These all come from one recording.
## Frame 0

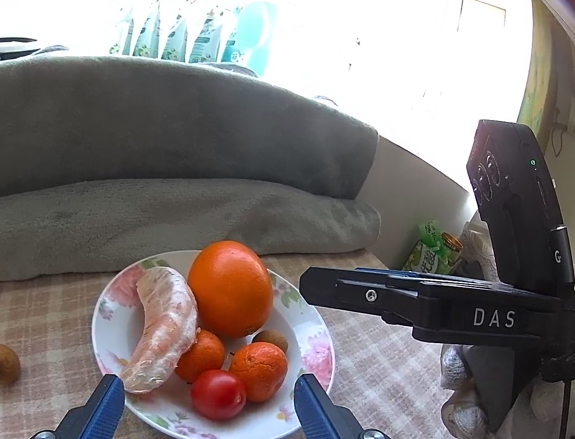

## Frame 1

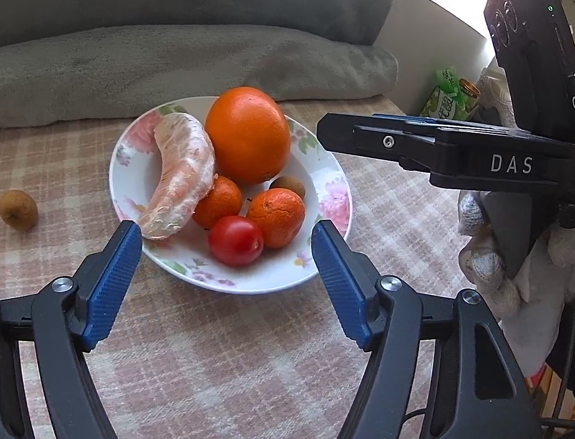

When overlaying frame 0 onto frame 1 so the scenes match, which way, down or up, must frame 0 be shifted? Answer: up
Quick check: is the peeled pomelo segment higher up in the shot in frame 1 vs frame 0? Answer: yes
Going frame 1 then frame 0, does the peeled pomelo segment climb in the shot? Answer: no
